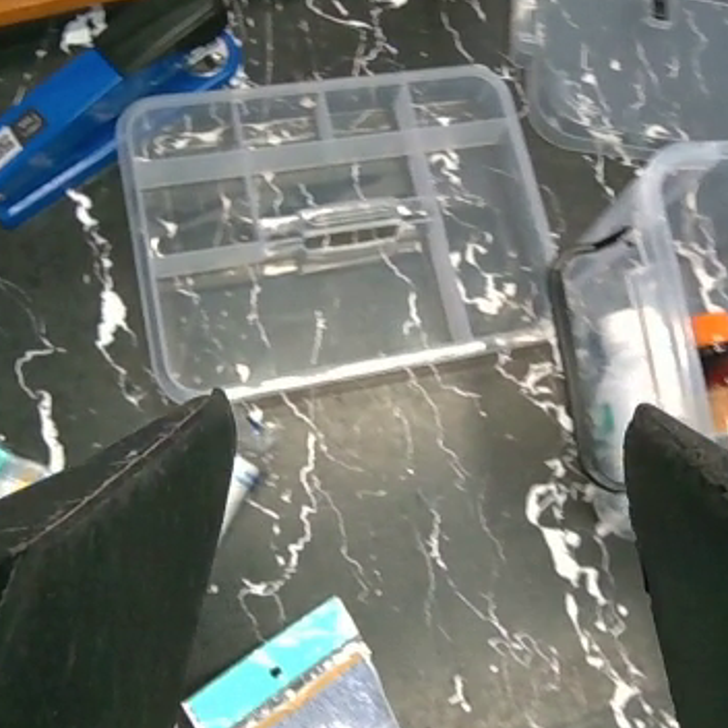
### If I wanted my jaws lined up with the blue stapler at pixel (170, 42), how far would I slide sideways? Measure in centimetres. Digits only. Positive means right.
-12.4

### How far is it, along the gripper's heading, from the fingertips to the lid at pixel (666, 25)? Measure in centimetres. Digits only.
38.5

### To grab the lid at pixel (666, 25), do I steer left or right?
right

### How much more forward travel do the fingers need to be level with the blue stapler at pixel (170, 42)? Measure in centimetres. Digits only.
26.1

